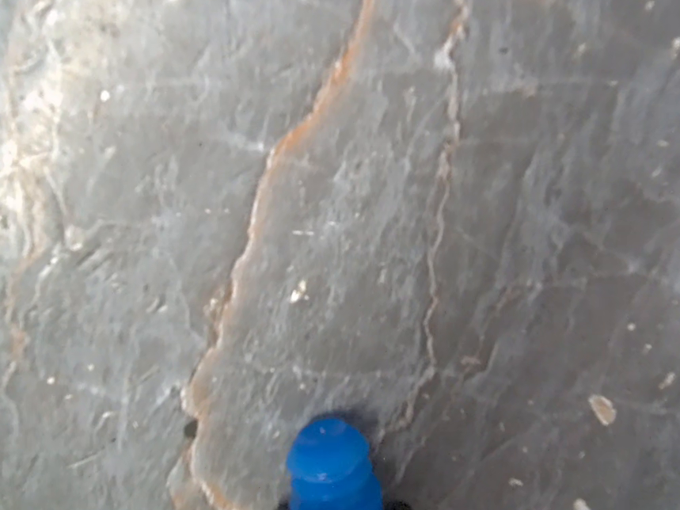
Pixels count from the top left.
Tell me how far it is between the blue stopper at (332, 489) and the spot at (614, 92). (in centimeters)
Approximately 7.5 cm.
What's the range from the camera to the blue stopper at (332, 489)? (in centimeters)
Approximately 8.5 cm.
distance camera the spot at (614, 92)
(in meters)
Approximately 0.088 m.
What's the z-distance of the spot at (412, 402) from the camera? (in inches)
Approximately 3.8 in.
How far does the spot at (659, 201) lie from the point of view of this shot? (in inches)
Approximately 3.6 in.
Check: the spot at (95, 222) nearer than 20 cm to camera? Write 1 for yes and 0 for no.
1
